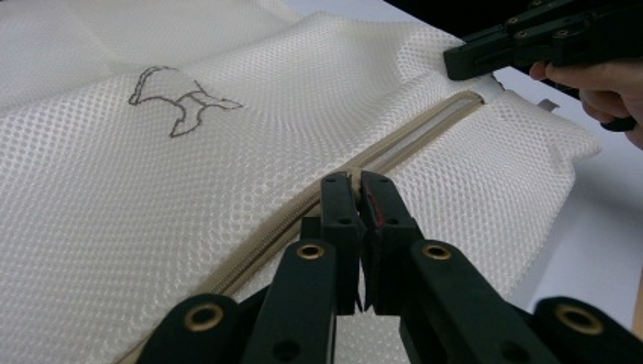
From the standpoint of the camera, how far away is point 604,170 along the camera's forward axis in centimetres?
32.2

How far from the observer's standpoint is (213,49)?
0.31 metres

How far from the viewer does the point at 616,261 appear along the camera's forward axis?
25.2 centimetres

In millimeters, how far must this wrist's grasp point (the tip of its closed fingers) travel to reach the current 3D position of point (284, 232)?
37

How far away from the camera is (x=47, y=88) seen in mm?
244

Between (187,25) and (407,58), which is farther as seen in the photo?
(187,25)

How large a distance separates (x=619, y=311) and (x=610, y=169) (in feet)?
0.55

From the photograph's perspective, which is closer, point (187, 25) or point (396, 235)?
point (396, 235)

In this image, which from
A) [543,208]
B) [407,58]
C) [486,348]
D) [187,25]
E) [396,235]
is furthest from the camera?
[187,25]

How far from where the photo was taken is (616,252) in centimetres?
25.8

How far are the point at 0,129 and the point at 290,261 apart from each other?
0.22 metres

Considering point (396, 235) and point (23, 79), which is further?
point (23, 79)

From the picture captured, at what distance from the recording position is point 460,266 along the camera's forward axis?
2.66 inches

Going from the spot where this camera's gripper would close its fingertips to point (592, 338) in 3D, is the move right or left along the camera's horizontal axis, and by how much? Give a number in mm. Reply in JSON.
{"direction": "right", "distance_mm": 35}

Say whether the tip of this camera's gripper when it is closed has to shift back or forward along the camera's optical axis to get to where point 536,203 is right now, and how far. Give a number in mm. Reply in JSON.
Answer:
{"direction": "forward", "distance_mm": 83}

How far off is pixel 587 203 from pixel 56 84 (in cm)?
44.7

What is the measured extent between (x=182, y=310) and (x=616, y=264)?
31.8cm

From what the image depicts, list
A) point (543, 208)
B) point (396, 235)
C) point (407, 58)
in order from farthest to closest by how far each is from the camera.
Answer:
point (407, 58) → point (543, 208) → point (396, 235)

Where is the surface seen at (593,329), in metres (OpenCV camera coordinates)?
(0.047, 0.025, 0.056)

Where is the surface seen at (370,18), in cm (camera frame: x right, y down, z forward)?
(6.4, -21.4, 43.0)

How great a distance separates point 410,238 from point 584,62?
0.716 feet

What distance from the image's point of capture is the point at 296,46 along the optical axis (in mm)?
296

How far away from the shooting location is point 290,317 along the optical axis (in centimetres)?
5.6

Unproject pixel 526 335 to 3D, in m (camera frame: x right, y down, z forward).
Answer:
(0.032, 0.024, 0.051)

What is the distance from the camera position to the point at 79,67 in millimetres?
266

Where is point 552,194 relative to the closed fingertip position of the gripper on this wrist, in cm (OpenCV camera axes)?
(13.4, 0.0, 8.9)

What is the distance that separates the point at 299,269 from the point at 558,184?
209 mm
